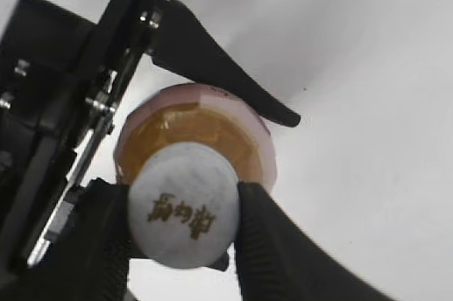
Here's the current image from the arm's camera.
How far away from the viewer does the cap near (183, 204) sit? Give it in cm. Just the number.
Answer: 10.8
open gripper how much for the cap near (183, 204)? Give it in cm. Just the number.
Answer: 2.8
